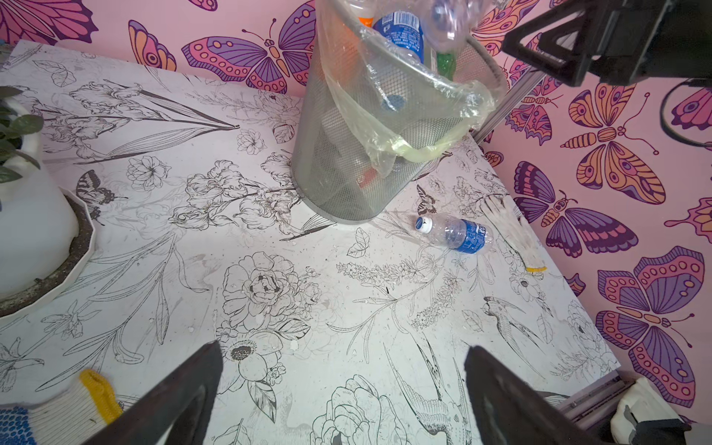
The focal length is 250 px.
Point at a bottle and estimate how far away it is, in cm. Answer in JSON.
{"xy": [468, 237], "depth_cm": 50.1}
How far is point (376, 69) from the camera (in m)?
0.246
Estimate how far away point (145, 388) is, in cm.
26.6
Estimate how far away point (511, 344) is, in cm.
47.0
